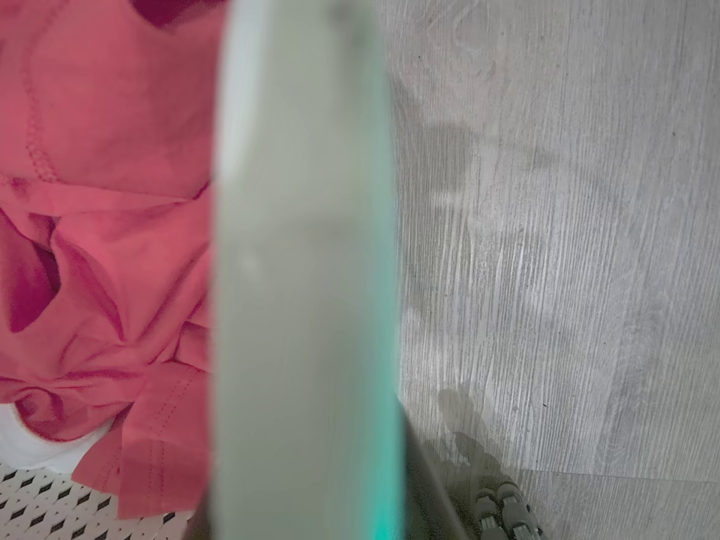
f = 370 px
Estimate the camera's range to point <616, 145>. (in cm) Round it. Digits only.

31

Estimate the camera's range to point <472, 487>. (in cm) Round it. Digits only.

35

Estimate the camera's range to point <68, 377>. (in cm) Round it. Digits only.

15

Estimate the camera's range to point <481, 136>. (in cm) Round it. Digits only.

32

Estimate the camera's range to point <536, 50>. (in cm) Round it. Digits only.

30

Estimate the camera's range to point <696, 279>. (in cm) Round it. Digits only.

31

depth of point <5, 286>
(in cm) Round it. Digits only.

13

